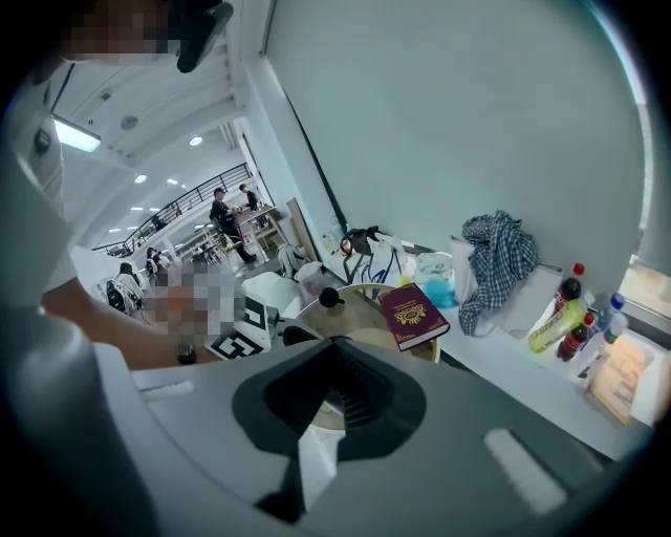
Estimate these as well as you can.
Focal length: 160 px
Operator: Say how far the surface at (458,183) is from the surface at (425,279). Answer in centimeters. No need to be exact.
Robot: About 41 cm.
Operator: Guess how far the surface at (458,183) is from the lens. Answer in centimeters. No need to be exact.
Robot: About 43 cm.
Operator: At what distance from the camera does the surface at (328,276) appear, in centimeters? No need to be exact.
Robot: About 194 cm.
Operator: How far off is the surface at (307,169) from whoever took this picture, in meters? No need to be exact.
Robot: About 1.34 m.
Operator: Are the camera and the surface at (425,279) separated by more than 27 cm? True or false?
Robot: True.
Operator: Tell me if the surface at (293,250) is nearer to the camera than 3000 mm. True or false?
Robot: True.
